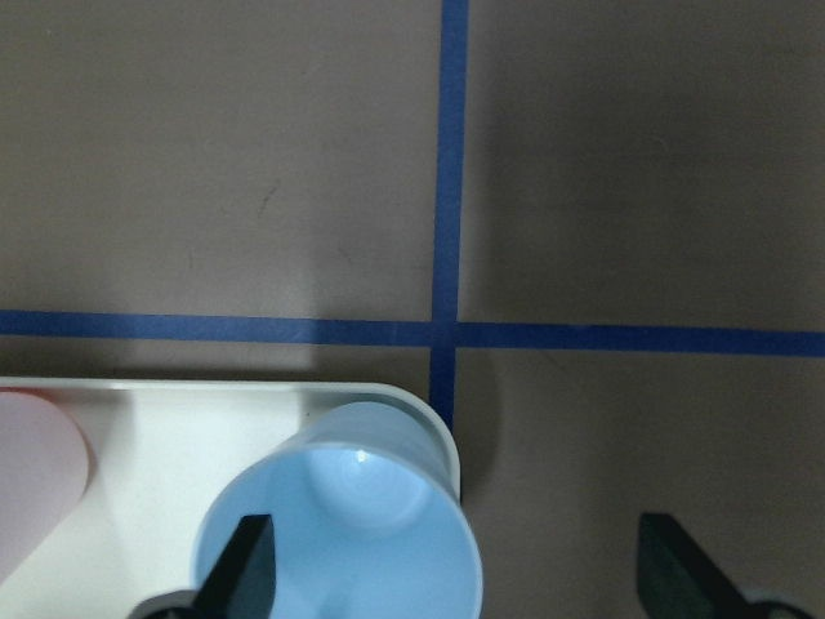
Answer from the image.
Pointing the fingers straight at the light blue cup at 347,542 calls for a shift of 0.04 m left and 0.04 m down.
For the fingertips to be even with the light blue cup at 347,542, the arm must advance 0.07 m.
